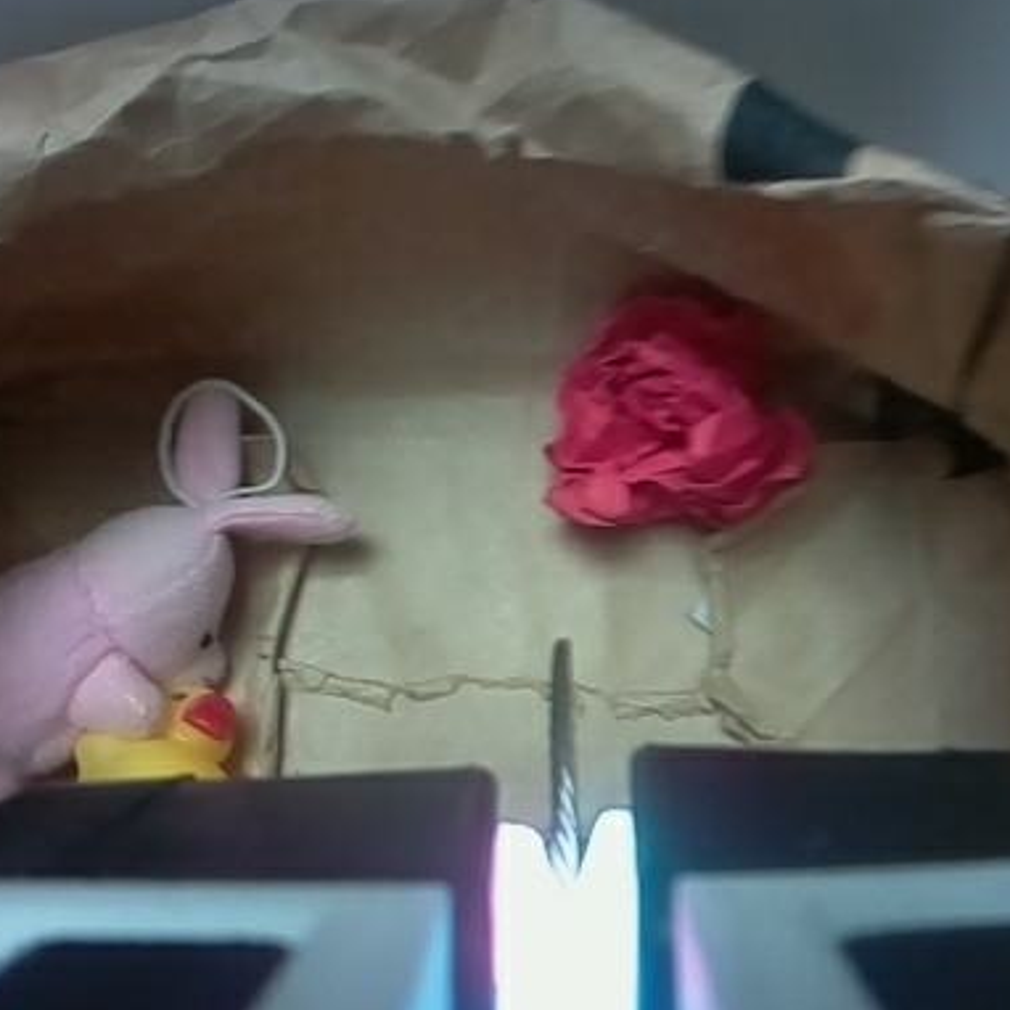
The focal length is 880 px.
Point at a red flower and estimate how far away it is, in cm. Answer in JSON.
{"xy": [678, 416], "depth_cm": 18.1}
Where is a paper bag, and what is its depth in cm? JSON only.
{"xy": [445, 72], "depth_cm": 14.0}
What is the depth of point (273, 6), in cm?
13.1
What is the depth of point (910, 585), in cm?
20.5
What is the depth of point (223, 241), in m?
0.181
